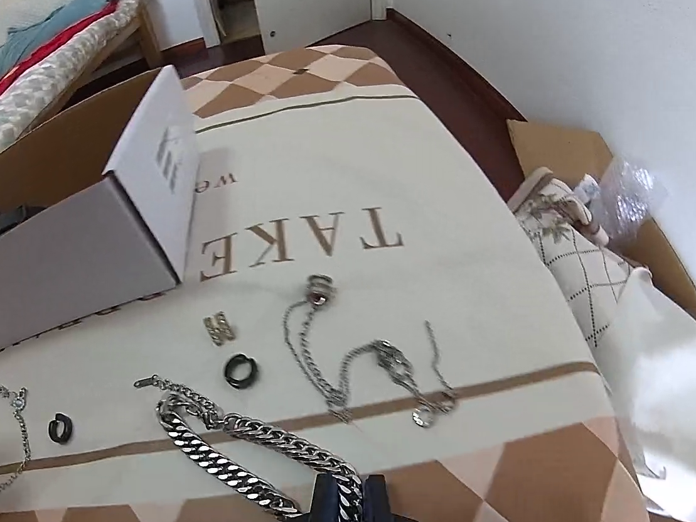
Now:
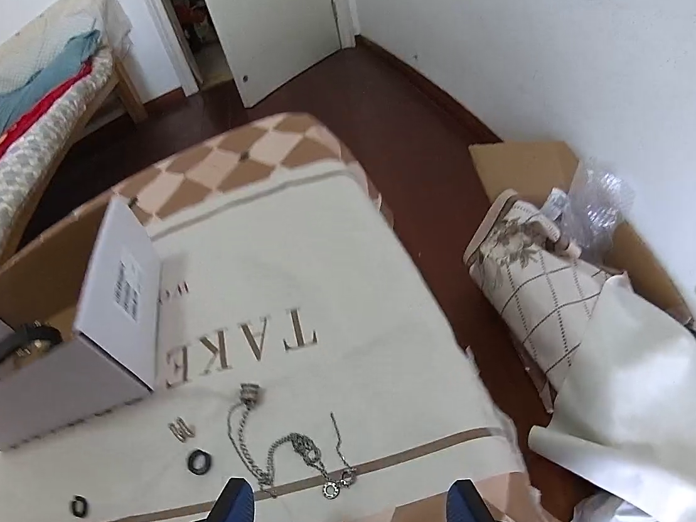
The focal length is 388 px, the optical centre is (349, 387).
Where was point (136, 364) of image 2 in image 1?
[168, 242]
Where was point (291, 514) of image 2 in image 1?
[370, 445]
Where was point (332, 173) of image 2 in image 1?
[404, 95]
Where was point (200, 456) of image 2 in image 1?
[243, 364]
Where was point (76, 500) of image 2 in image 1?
[57, 421]
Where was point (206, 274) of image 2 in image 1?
[258, 167]
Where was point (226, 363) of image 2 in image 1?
[286, 255]
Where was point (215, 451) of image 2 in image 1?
[265, 359]
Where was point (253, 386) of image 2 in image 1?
[325, 279]
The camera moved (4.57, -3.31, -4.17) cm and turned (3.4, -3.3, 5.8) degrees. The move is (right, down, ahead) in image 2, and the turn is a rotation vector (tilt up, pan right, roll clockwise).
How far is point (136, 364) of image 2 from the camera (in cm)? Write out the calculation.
In image 1: (168, 242)
Lens distortion: too large to triangulate
Depth by eye ≈ 19.8 cm
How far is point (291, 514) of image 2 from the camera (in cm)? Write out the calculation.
In image 1: (370, 445)
Lens distortion: small
Corrected for the turn = (370, 445) rotated by (-3.4, 3.3, -5.8) degrees = (400, 466)
Shift in x = 400 − 291 = 109 px
Pixels from centre = 400 − 349 = 51 px
Depth = (focal length × move right − pixels from centre × move ahead) ÷ shift = (388 × 4.57 − 51 × (-4.17)) ÷ 109 = (1773.16 − (-212.67)) ÷ 109 = 1985.83 ÷ 109 = 18.2 cm
